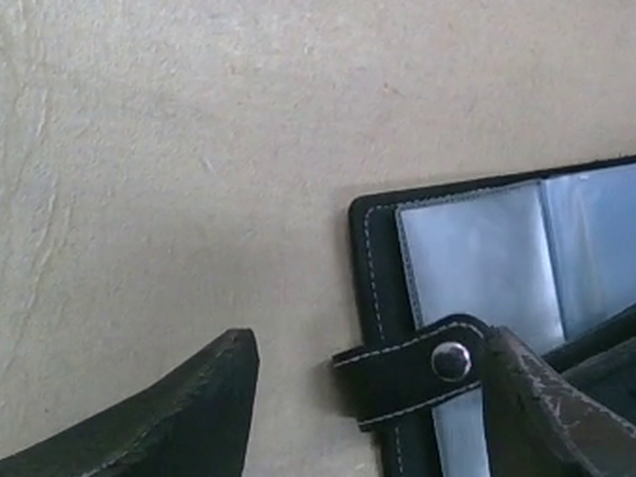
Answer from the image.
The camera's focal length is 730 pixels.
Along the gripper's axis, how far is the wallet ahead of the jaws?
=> About 7.0 centimeters along the axis.
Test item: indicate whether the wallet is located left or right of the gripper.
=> Right, no doubt.
